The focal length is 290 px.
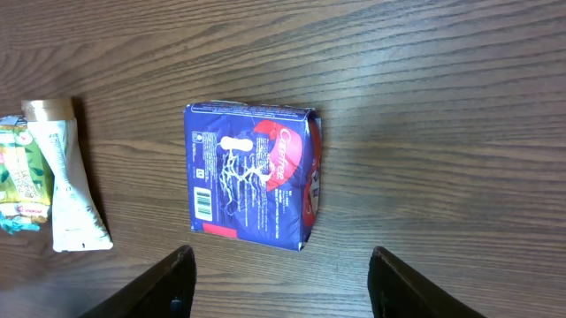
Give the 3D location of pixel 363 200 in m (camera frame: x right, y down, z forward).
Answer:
(0.082, 0.042, 0.280)

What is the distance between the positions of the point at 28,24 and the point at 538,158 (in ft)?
1.888

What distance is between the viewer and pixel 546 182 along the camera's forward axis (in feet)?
0.760

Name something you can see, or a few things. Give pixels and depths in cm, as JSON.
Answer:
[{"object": "small barcode", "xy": [204, 200], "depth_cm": 27.1}]

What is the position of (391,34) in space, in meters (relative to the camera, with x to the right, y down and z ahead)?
(0.095, -0.105, 0.244)

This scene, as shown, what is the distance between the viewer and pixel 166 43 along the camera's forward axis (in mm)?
312

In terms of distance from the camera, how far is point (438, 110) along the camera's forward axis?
0.804 feet

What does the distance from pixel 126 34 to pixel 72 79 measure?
0.106 metres

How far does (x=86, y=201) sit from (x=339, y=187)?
12.55 inches

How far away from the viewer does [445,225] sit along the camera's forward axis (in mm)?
262

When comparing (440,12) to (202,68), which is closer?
(440,12)

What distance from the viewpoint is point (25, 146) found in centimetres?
35.6

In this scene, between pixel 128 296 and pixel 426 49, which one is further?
pixel 426 49

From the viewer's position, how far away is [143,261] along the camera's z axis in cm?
39.0

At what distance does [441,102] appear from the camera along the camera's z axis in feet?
0.797

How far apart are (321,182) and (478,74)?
163mm

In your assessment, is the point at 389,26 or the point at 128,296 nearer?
the point at 128,296

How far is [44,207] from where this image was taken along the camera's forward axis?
15.19 inches
